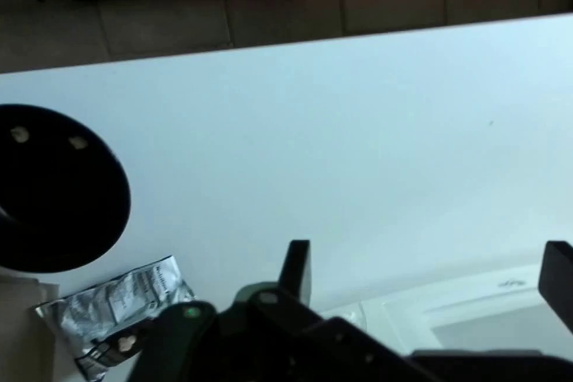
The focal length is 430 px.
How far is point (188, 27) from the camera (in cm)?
123.5
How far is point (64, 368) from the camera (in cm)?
56.4
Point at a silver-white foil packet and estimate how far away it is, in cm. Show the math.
Position in the image: (100, 317)
Opposite edges: (66, 347), (177, 265)
Size in the image = √((177 - 66)² + (347 - 265)²) = 138 px
Physical size ≈ 16.0 cm
Distance = focal length · physical size / size in the image = 430 · 16.0 / 138 = 49.9 cm
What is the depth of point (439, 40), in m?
0.530
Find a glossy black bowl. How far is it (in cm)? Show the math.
Position in the image: (48, 191)
Opposite edges: (48, 110), (48, 271)
Size in the image = 271 - 110 = 161 px
Physical size ≈ 17.4 cm
Distance = focal length · physical size / size in the image = 430 · 17.4 / 161 = 46.5 cm
